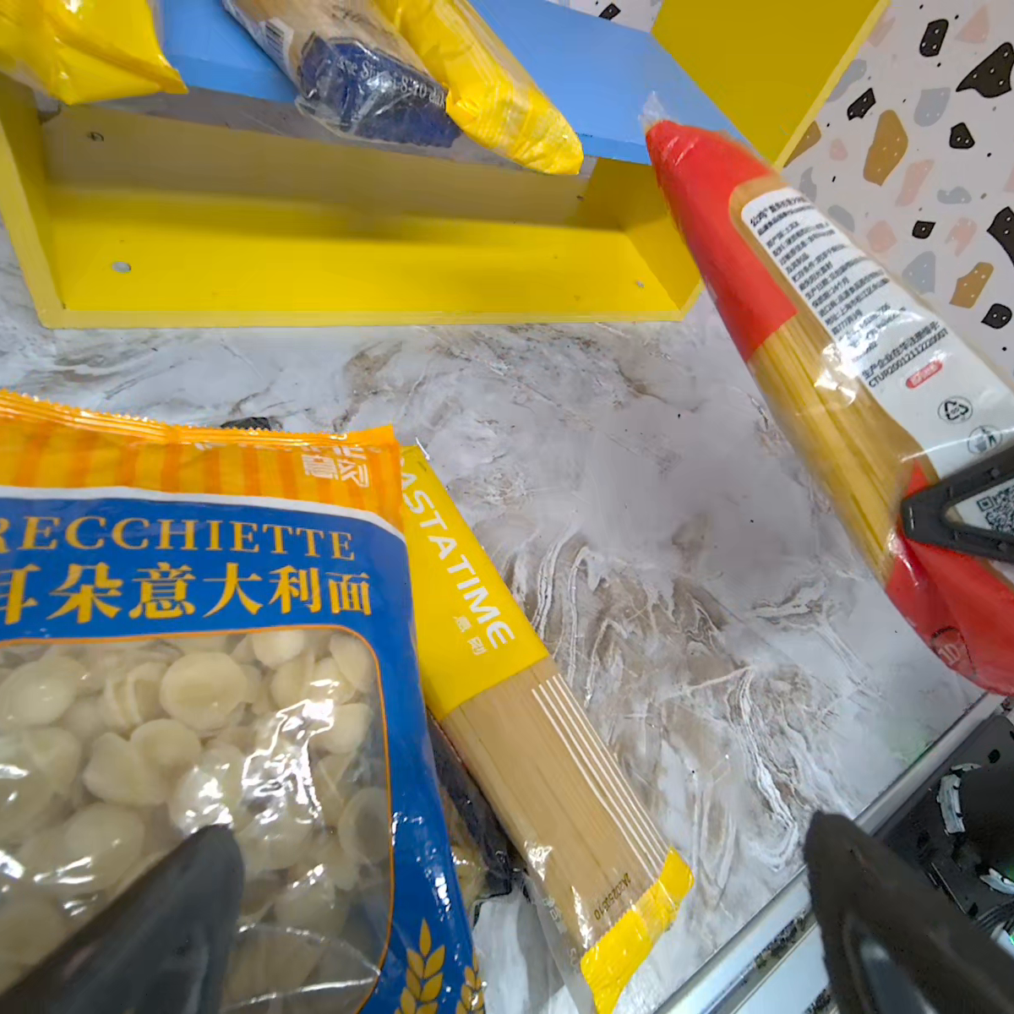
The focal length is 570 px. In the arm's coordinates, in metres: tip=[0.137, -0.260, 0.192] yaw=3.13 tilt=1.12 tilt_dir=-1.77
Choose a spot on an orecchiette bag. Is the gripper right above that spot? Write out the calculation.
Orecchiette bag: pixel (111, 652)
Going straight down, the gripper lands at: (400, 912)
Offset right in the picture ≈ -0.092 m
Offset up in the picture ≈ 0.055 m
Picture right, in the arm's axes = (cos(yaw), sin(yaw)) = (cos(3.13), sin(3.13)) = (-1.000, 0.012)
Picture up, in the arm's axes = (-sin(yaw), cos(yaw)) = (-0.012, -1.000)
Move = offset right · picture right + offset up · picture up = -0.092 · (-1.000, 0.012) + 0.055 · (-0.012, -1.000) = (0.091, -0.056) m
Target = tip + move = (0.137, -0.260) + (0.091, -0.056) = (0.228, -0.316) m
Distance to move = √(0.091² + (-0.056)²) = 0.107 m
Lined up (within 0.02 m)? 0.107 ≥ 0.02, so no
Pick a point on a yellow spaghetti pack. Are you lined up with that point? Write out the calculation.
Yellow spaghetti pack: pixel (613, 878)
Going straight down, the gripper lands at: (400, 912)
Offset right in the picture ≈ 0.102 m
Offset up in the picture ≈ 0.017 m
Picture right, in the arm's axes = (cos(yaw), sin(yaw)) = (cos(3.13), sin(3.13)) = (-1.000, 0.012)
Picture up, in the arm's axes = (-sin(yaw), cos(yaw)) = (-0.012, -1.000)
Move = offset right · picture right + offset up · picture up = 0.102 · (-1.000, 0.012) + 0.017 · (-0.012, -1.000) = (-0.102, -0.016) m
Target = tip + move = (0.137, -0.260) + (-0.102, -0.016) = (0.035, -0.276) m
Distance to move = √((-0.102)² + (-0.016)²) = 0.103 m
Lined up (within 0.02 m)? 0.103 ≥ 0.02, so no
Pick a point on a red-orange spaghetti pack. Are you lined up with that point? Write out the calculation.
Red-orange spaghetti pack: pixel (888, 403)
Going straight down, the gripper lands at: (400, 912)
Offset right in the picture ≈ 0.150 m
Offset up in the picture ≈ 0.154 m
Picture right, in the arm's axes = (cos(yaw), sin(yaw)) = (cos(3.13), sin(3.13)) = (-1.000, 0.012)
Picture up, in the arm's axes = (-sin(yaw), cos(yaw)) = (-0.012, -1.000)
Move = offset right · picture right + offset up · picture up = 0.150 · (-1.000, 0.012) + 0.154 · (-0.012, -1.000) = (-0.152, -0.152) m
Target = tip + move = (0.137, -0.260) + (-0.152, -0.152) = (-0.015, -0.412) m
Distance to move = √((-0.152)² + (-0.152)²) = 0.215 m
Lined up (within 0.02 m)? 0.215 ≥ 0.02, so no
